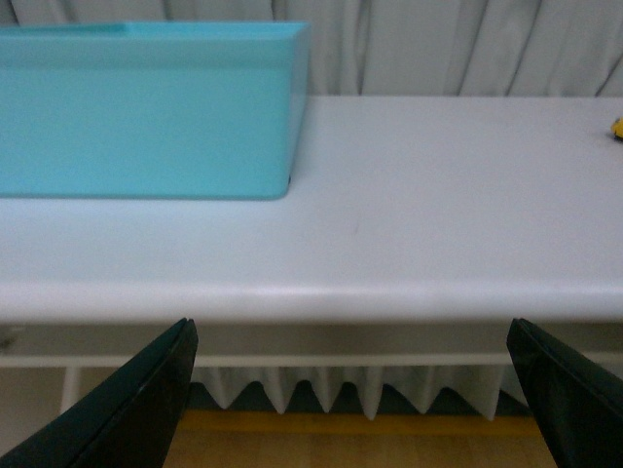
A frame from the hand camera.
Q: Is it point [540, 428] or point [498, 120] that's farther from the camera? Answer in a sentence.
A: Point [498, 120] is deeper.
Q: Point [416, 271] to point [498, 120], how far? Roughly is fine. Answer in a sentence.
A: The distance is about 38cm.
Q: how much farther is point [443, 46] compared to point [458, 184]
Roughly is fine. Tell me briefly.
A: Around 21cm, I think.
Q: Which is the closer of the two, point [227, 106] or point [76, 283]? Answer in a sentence.
A: The nearer one is point [76, 283].
Q: Tell me the distance from the camera to point [416, 271]. Roughly is fine. Answer in a sentence.
A: It's 24cm away.
Q: How far does point [458, 184] sit from point [76, 283]? Roughly is fine. Tell me briefly.
A: Best guess: 30cm.
